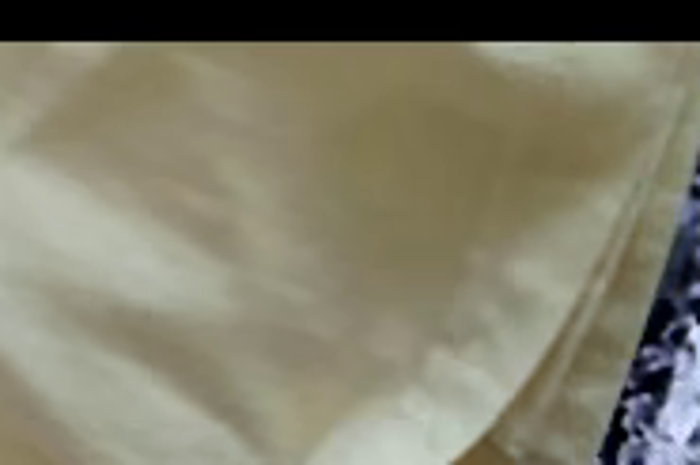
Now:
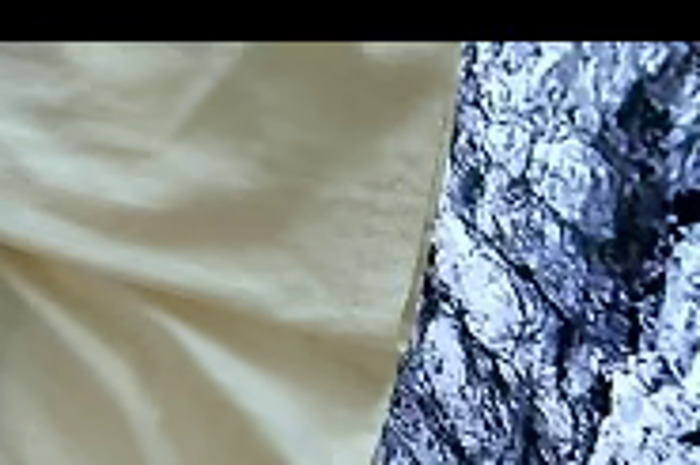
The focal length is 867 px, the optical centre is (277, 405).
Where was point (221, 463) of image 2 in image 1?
out of view
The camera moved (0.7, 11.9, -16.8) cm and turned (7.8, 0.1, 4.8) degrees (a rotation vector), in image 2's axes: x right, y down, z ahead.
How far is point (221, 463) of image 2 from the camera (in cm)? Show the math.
Same point in image 1: out of view, so can't triangulate
Depth by eye ≈ 38.7 cm
